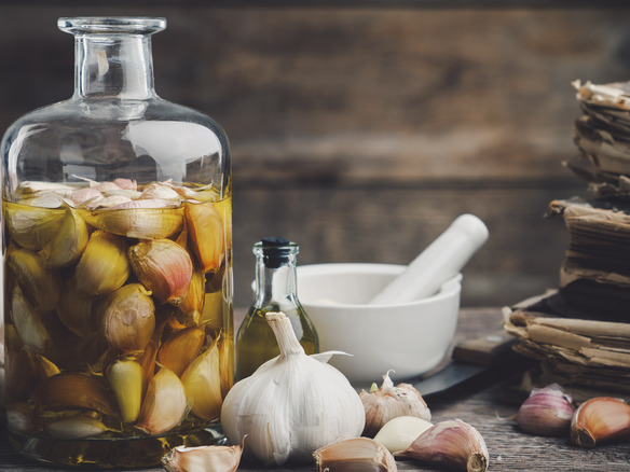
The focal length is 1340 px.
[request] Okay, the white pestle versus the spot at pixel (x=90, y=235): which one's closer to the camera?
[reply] the spot at pixel (x=90, y=235)
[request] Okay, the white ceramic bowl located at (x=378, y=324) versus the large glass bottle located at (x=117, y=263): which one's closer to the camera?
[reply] the large glass bottle
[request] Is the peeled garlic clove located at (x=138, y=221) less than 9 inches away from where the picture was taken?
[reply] no
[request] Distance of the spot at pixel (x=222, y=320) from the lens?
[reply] 24.3 inches
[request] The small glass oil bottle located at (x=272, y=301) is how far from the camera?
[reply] 25.1 inches
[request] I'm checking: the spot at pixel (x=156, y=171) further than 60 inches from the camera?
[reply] no
